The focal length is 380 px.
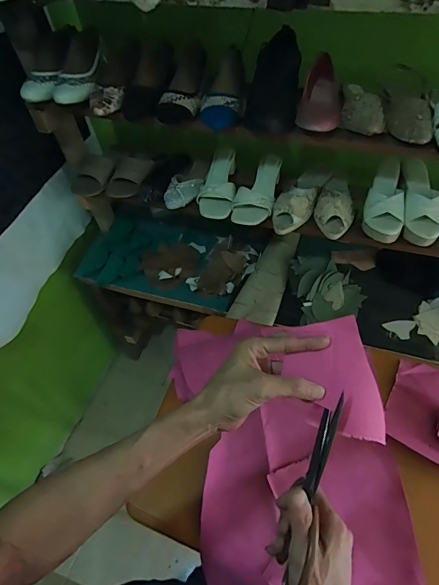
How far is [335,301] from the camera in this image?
3.474 feet

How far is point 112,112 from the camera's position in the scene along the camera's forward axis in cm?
80.0

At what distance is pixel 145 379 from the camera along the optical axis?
1.737m

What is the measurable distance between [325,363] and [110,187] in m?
0.841

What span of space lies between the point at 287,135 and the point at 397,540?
75.6 cm

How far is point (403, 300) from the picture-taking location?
1.052 meters

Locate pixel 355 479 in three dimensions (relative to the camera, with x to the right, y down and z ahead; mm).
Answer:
(256, 350, 722)

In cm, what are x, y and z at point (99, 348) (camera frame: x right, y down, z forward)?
(-45.1, 21.1, 144.5)

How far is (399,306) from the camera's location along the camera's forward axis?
3.417ft

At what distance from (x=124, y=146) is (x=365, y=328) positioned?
974mm

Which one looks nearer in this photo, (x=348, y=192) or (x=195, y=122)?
(x=195, y=122)

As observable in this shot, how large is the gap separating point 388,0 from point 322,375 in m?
0.565

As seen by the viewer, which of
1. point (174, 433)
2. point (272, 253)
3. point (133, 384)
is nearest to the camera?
point (174, 433)

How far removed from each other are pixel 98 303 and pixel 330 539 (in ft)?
3.797

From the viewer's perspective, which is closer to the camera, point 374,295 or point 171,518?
point 171,518

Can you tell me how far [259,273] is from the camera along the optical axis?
108.6 cm

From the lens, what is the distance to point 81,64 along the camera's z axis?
2.799 feet

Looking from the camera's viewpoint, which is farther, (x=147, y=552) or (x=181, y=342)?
(x=147, y=552)

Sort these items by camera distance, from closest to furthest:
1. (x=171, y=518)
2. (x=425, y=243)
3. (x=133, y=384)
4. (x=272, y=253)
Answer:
1. (x=171, y=518)
2. (x=425, y=243)
3. (x=272, y=253)
4. (x=133, y=384)

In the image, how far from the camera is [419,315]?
3.412 feet

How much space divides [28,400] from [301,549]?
3.745 feet

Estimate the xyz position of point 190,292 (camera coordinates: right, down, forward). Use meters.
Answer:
(-0.087, 0.001, 1.163)

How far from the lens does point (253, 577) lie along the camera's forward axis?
2.064 ft
